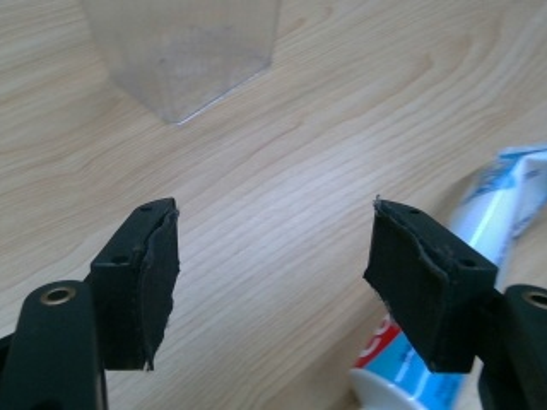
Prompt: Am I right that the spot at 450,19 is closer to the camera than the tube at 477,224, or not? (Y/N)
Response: N

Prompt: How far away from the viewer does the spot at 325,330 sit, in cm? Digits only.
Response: 18.0

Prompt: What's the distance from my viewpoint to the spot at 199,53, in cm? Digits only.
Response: 21.7

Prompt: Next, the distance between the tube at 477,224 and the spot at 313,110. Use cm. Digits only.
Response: 13.2

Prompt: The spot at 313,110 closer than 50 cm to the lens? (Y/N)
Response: Y

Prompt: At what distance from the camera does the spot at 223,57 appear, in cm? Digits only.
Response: 23.5

